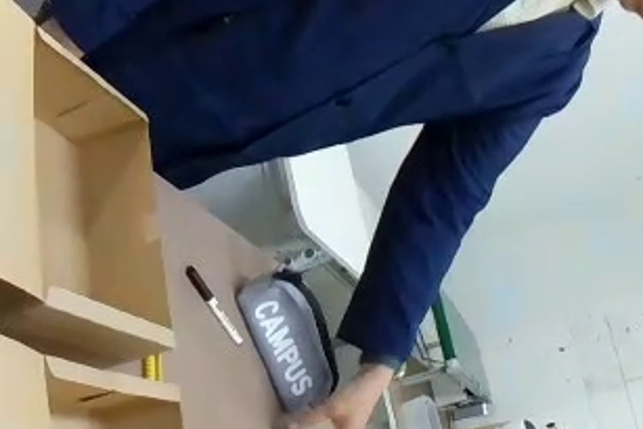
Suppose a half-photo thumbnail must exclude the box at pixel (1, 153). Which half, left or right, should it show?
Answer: right
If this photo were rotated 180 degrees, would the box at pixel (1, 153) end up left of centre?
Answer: no
